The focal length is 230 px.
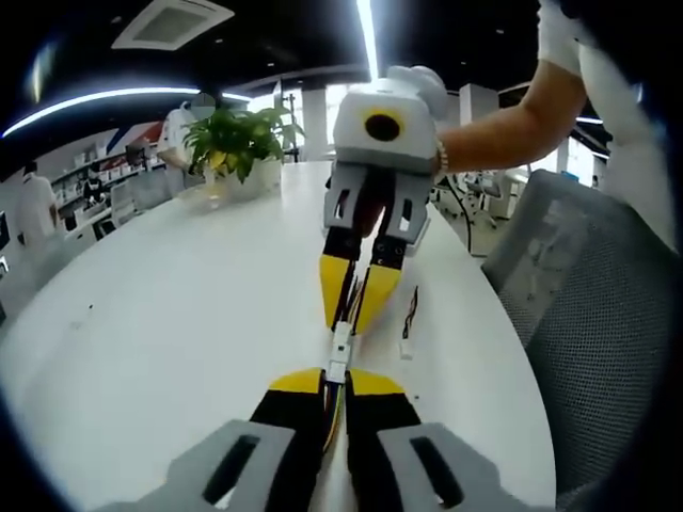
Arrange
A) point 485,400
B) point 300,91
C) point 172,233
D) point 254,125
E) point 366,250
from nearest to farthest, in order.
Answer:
1. point 485,400
2. point 366,250
3. point 172,233
4. point 254,125
5. point 300,91

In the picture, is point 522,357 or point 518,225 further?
point 518,225

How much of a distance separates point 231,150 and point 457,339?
0.647 metres

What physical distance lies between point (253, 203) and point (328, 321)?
0.565 meters

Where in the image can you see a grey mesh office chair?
[598, 341]

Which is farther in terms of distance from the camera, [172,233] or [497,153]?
[172,233]

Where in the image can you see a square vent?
(171, 20)

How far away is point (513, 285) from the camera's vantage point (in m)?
0.233

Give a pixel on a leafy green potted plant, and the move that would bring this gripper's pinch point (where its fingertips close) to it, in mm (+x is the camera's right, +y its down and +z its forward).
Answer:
(237, 144), offset (-283, -382, 395)

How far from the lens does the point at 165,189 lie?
1870 mm

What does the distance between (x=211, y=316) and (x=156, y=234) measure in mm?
468

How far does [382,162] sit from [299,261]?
0.612 ft

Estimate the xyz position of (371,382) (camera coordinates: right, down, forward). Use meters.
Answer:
(0.014, 0.052, 0.088)

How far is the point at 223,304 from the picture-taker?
0.746 feet

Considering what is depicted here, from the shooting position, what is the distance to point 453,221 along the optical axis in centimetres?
259.3

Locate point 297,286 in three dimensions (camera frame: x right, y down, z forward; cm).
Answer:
(-4.9, 2.6, 25.7)

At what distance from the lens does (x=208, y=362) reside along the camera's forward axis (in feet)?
0.523

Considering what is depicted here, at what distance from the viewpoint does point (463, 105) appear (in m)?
3.309

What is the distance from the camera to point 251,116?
51.3 centimetres

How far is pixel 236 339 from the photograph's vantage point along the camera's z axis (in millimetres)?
185
